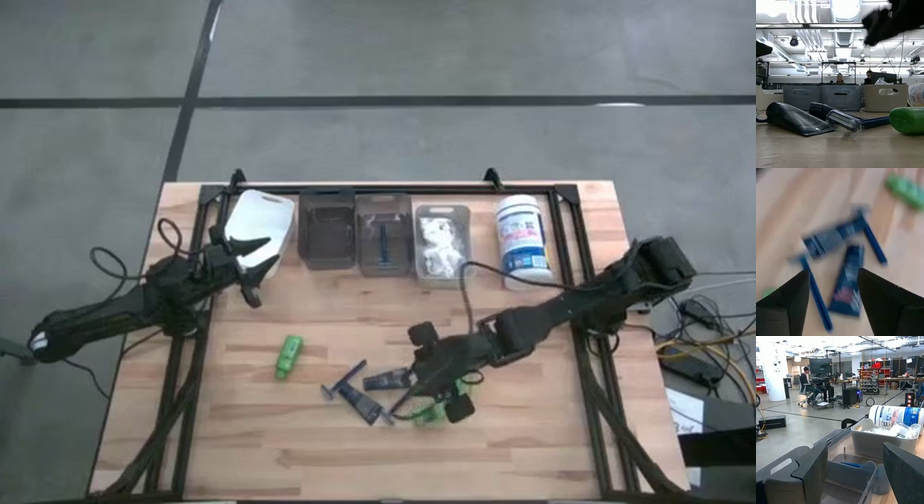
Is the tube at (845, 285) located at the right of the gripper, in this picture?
Yes

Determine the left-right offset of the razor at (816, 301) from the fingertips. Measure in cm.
1.9cm left

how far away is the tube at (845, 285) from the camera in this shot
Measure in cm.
21.4cm

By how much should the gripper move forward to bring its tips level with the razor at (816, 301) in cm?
7.4cm

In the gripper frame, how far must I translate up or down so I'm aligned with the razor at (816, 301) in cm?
8.0cm down

